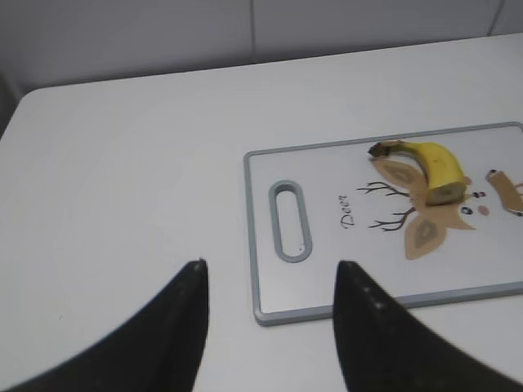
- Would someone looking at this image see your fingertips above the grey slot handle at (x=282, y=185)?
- No.
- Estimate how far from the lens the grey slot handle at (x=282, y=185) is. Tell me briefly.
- The grey slot handle sits about 48.5 centimetres away.
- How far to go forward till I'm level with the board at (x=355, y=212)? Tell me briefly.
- Approx. 31.0 centimetres.
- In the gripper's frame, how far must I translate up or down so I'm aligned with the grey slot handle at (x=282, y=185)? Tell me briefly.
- Go 10.0 centimetres down.
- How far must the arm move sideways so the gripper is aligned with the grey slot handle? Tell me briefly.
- Probably 1.8 centimetres right.
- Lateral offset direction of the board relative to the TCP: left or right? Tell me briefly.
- Right, as far as I can tell.
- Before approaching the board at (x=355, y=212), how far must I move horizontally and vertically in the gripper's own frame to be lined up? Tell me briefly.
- Move 9.8 centimetres right and 11.6 centimetres down.
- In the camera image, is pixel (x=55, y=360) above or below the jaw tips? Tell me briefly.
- In the camera image, pixel (x=55, y=360) is below the jaw tips.
